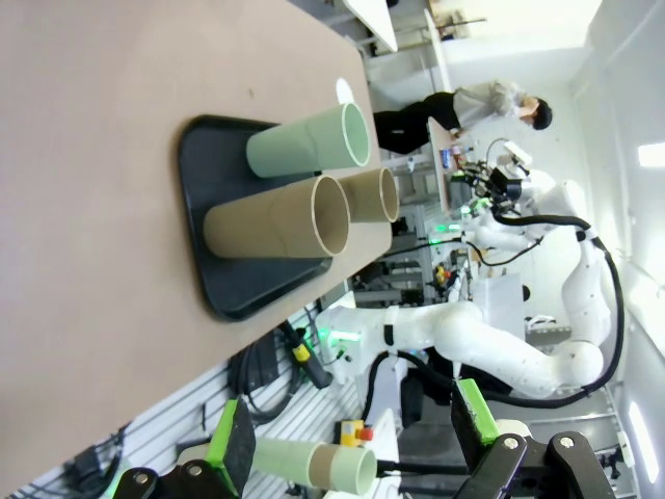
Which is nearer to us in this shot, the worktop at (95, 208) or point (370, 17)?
The worktop at (95, 208), I think.
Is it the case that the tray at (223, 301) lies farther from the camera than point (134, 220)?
yes
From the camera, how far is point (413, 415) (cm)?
Looks like 239.2 centimetres.
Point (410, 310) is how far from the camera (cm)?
Approximately 94.0 centimetres.
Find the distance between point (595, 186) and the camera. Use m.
It's 3.796 metres away.
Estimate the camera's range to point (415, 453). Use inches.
Maybe 143.9 inches.
